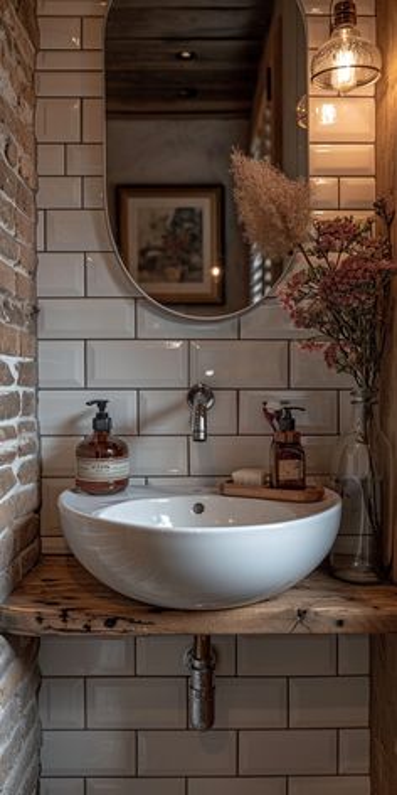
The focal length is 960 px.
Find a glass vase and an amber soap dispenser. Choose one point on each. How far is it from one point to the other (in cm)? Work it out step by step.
Glass vase: at (364, 497), depth ≈ 151.0 cm
Amber soap dispenser: at (101, 457), depth ≈ 153.1 cm
Offset across the image ≈ 41.8 cm
Depth offset = 153.1 − 151.0 = 2.1 cm
Straight-line distance = √(offset across the image² + depth offset²) = √(41.8² + 2.1²) = 41.9 cm
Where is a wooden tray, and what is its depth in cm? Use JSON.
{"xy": [273, 492], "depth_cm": 150.2}
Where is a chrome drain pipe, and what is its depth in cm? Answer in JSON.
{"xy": [201, 684], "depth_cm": 151.1}
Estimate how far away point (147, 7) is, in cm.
163.3
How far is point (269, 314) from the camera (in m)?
1.637
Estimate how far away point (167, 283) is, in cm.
163.6
